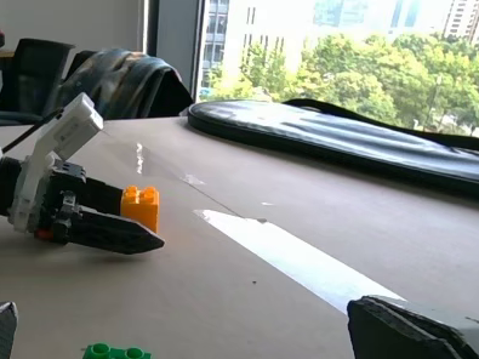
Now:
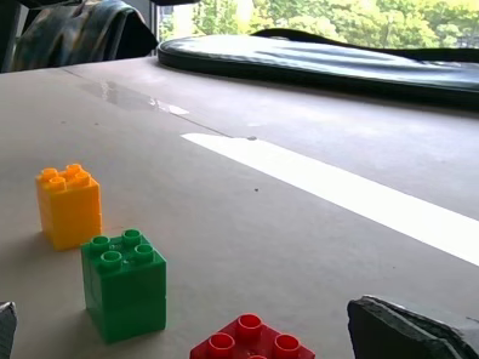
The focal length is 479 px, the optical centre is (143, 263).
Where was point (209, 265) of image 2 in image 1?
out of view
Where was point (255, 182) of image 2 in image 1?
[255, 273]
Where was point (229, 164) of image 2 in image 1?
[234, 249]
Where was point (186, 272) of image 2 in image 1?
out of view
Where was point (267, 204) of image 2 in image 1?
[262, 301]
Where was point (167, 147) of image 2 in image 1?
[176, 223]
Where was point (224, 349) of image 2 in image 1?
out of view
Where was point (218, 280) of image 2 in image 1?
out of view
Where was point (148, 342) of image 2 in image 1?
out of view
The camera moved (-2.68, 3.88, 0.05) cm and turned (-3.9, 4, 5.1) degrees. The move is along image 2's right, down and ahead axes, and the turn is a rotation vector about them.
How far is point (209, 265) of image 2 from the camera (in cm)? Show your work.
In image 1: out of view, so can't triangulate
Estimated depth ~ 27.0 cm
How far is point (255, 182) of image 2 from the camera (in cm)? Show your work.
In image 1: (255, 273)
Lens distortion: small
With the camera's turn undone = (255, 273) rotated by (3.9, -4, -5.1) degrees = (219, 232)
Parallax in y = 232 - 182 = 50 px
Pixels from centre = 232 - 263 = -31 px
Depth = (focal length * move down - pixels from centre * move ahead) / parallax = (479 * 3.88 - (-31) * 0.05) / 50 = (1858.52 - (-1.55)) / 50 = 1860.07 / 50 = 37.2 cm
